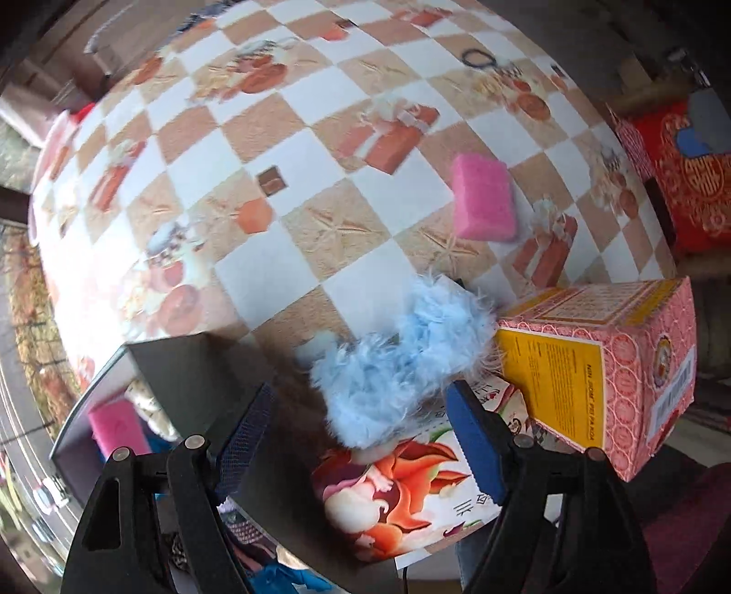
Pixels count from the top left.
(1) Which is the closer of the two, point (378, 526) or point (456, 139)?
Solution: point (378, 526)
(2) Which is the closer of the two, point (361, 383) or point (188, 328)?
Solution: point (361, 383)
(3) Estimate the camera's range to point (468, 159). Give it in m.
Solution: approx. 0.189m
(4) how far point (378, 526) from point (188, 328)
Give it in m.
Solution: approx. 0.213m
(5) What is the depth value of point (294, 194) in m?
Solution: approx. 0.207m
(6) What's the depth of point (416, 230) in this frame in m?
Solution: approx. 0.210m
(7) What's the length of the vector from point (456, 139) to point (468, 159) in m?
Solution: approx. 0.040m
